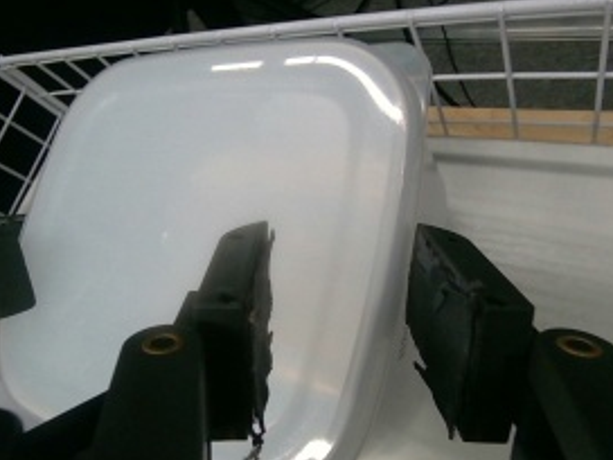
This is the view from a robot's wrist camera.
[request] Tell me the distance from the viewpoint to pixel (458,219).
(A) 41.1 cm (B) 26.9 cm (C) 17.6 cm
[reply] (C) 17.6 cm
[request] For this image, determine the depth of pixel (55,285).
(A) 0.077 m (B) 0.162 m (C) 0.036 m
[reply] (B) 0.162 m
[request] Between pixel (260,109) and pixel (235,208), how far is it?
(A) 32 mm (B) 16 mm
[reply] (A) 32 mm
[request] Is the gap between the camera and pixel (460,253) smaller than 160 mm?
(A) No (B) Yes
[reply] (B) Yes
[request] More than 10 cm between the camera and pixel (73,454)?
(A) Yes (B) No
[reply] (B) No
